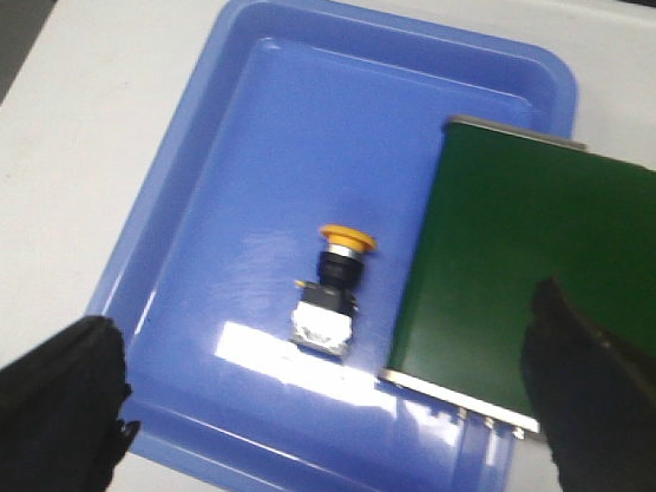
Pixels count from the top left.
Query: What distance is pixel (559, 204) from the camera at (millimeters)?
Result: approx. 328 mm
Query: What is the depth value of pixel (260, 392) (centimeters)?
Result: approx. 37.3 cm
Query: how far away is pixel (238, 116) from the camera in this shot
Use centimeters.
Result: approx. 43.8 cm
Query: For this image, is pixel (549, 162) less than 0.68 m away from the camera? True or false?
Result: true
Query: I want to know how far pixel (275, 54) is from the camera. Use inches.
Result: approx. 17.8 in
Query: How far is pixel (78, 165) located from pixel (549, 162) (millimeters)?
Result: approx. 328 mm
